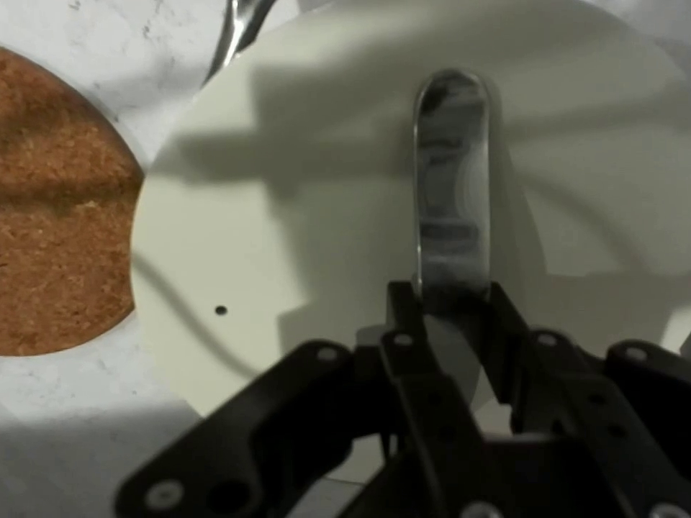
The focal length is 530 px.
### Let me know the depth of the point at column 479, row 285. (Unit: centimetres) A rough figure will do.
Estimated at 16 centimetres.

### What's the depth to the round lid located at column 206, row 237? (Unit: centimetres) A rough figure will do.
The camera is 17 centimetres from the round lid located at column 206, row 237.

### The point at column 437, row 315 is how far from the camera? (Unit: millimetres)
The camera is 157 millimetres from the point at column 437, row 315.

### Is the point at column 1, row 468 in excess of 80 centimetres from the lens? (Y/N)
N

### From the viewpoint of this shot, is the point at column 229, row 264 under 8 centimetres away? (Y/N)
N

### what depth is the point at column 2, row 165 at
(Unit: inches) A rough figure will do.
The point at column 2, row 165 sits about 10 inches away.

